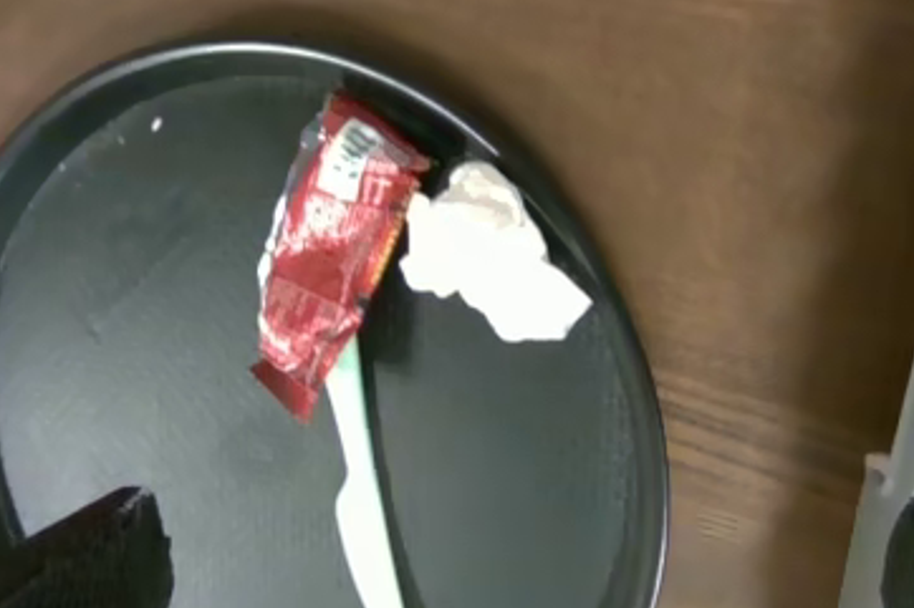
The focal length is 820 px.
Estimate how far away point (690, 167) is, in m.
0.313
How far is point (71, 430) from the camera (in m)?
0.404
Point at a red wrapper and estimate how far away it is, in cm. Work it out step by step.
Position in the image: (352, 177)
Edges: (270, 388), (379, 119)
Size in pixels = √((379 − 270)² + (388 − 119)²) = 290 px
Real size ≈ 12.3 cm
Depth = focal length × real size ÷ size in pixels = 820 × 12.3 ÷ 290 = 34.8 cm
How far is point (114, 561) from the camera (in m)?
0.083
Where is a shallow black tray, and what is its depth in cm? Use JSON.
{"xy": [94, 392], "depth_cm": 39.7}
